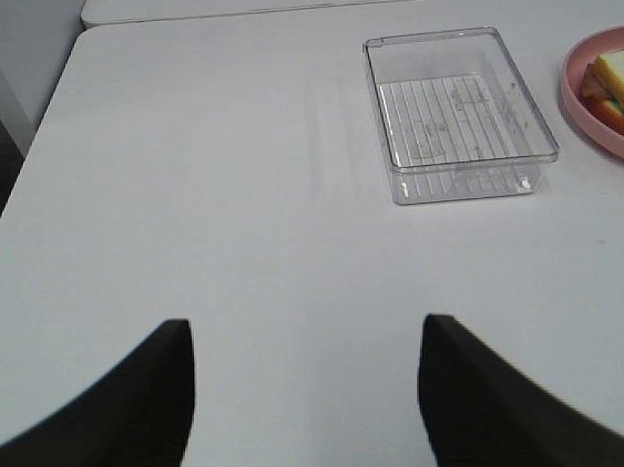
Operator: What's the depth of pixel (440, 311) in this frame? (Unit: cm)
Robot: 40.4 centimeters
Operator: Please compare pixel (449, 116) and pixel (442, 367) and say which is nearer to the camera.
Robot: pixel (442, 367)
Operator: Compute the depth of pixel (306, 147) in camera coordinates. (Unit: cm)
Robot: 52.3 centimeters
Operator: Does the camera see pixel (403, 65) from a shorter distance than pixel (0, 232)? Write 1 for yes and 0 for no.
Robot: 0
